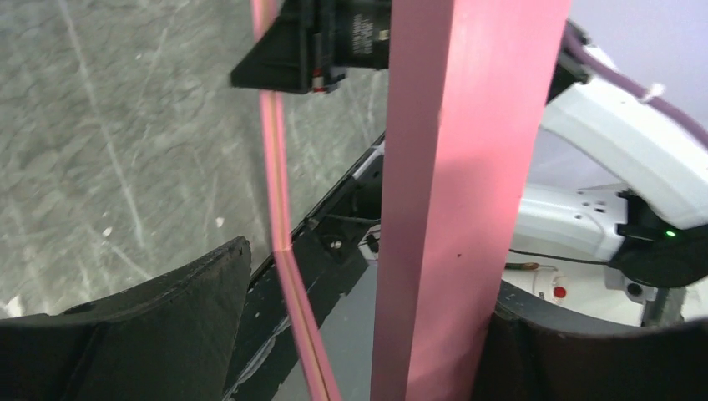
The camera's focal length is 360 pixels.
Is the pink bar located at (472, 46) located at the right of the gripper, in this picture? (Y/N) Y
